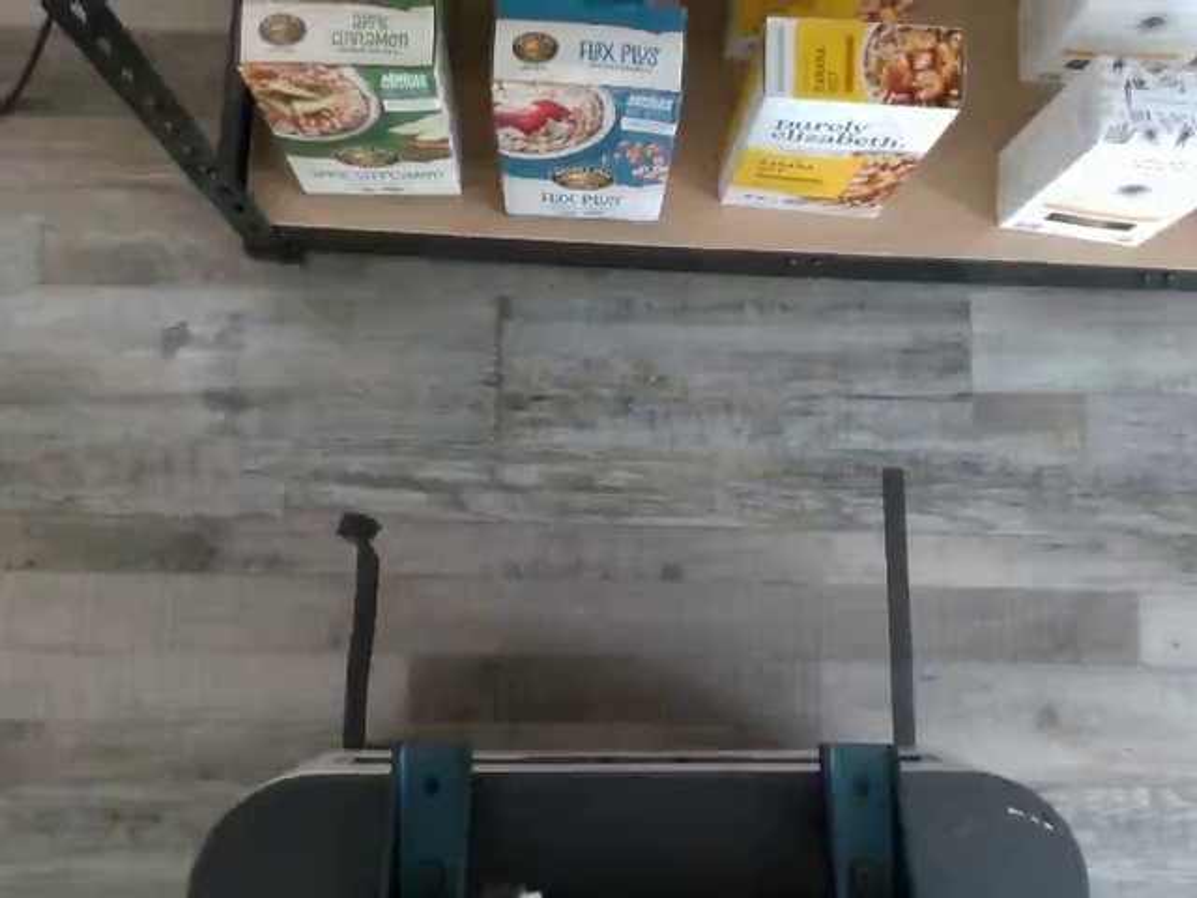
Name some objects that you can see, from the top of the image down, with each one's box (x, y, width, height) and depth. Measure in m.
1. green oatmeal box: [239, 0, 221, 195]; 0.750 m
2. blue cereal box: [492, 0, 194, 221]; 0.737 m
3. yellow and white granola box: [720, 17, 245, 200]; 0.759 m
4. white box: [997, 60, 200, 187]; 0.799 m

